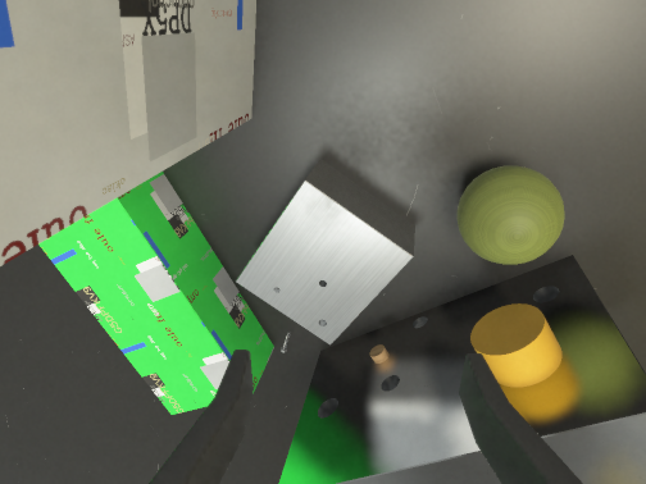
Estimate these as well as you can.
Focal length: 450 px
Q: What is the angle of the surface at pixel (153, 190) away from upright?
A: 0 deg
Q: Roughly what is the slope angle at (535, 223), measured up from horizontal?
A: 22 deg
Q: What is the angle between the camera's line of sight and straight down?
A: 29 deg
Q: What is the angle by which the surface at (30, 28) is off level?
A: 90 deg
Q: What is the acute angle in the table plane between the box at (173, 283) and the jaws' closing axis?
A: 63 deg
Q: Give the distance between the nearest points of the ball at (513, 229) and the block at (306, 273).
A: 1 inch
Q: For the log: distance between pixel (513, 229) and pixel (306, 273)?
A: 5 inches
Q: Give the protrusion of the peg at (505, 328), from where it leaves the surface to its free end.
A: 1 inch
